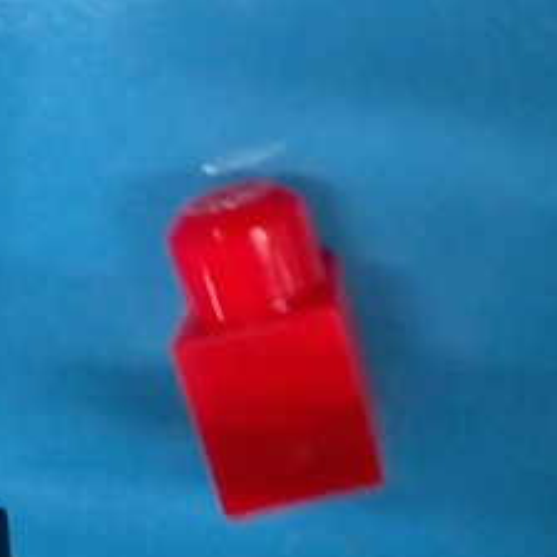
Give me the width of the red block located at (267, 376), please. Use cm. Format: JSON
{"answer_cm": 3.3}

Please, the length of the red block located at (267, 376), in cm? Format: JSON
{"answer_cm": 6.0}

